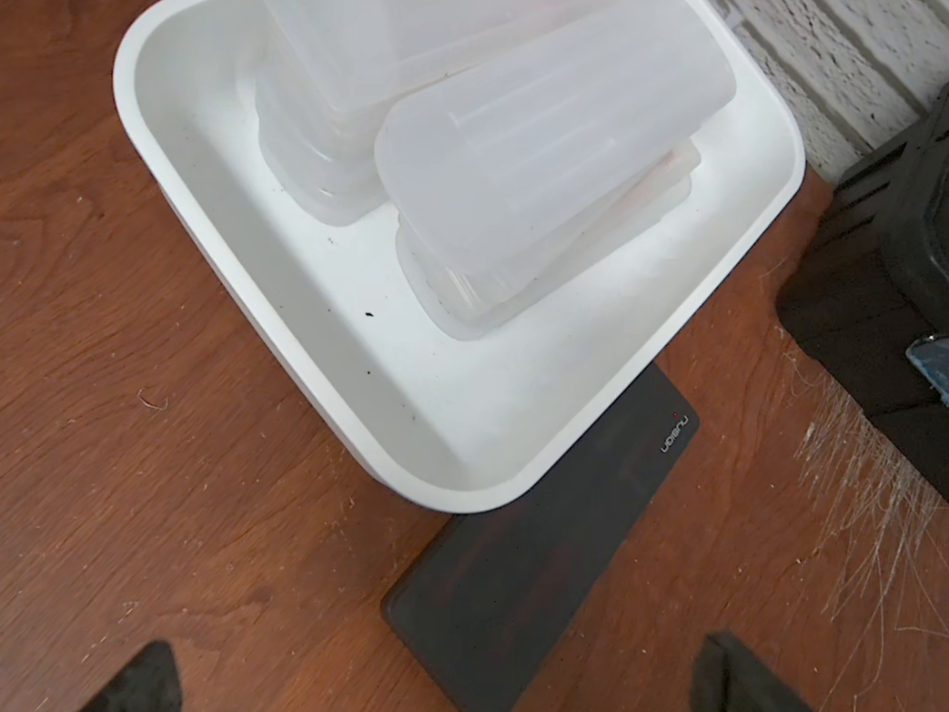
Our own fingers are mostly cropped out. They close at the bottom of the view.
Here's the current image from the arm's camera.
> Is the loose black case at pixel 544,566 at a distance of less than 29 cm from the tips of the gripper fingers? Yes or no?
yes
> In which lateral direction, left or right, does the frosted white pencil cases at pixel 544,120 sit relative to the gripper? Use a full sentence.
In the photo, the frosted white pencil cases at pixel 544,120 is found to the right of the gripper.
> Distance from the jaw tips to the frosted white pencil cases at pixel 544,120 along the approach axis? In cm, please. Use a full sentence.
The remaining forward travel before the fingers are even with the frosted white pencil cases at pixel 544,120 is 23.3 cm.
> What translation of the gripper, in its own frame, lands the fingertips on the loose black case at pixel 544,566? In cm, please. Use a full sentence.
The hand-frame displacement from the fingertips to the loose black case at pixel 544,566 is 4.6 cm to the right, 13.7 cm down and 15.0 cm forward.
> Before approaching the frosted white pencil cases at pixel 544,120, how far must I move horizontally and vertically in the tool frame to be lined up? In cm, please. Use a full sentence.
To center the frosted white pencil cases at pixel 544,120 on the tool axis, the gripper moves 4.5 cm to the right and 4.0 cm up.
